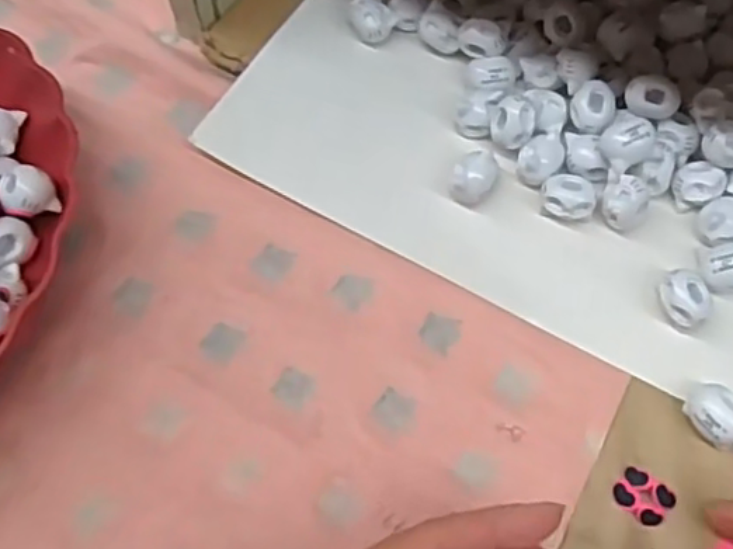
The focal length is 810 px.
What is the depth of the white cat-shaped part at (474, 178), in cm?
38.5
